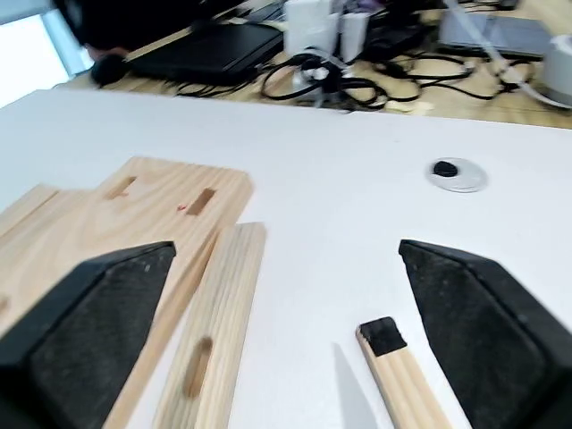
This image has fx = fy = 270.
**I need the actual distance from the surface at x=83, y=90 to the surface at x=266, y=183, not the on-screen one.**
Around 0.481 metres, point to point.

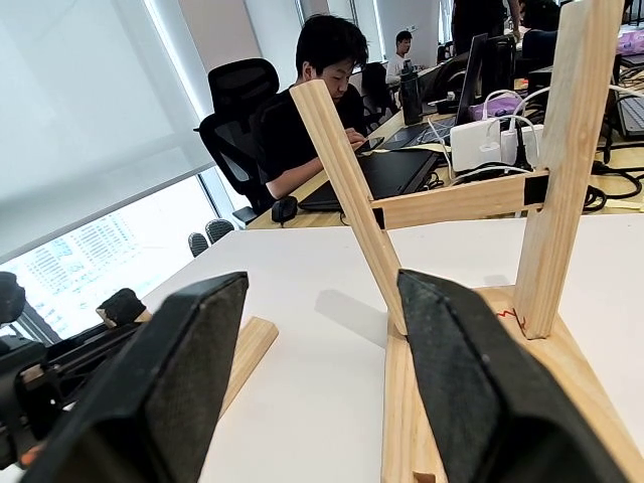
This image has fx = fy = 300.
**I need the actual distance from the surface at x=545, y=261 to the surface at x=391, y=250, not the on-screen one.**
Around 0.106 metres, point to point.

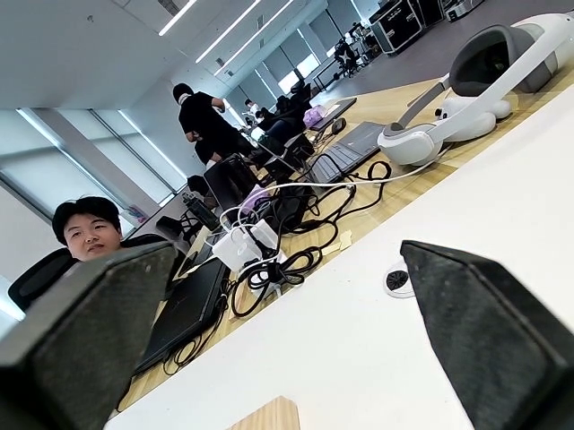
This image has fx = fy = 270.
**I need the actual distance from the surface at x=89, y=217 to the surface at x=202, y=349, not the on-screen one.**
Around 0.694 metres, point to point.

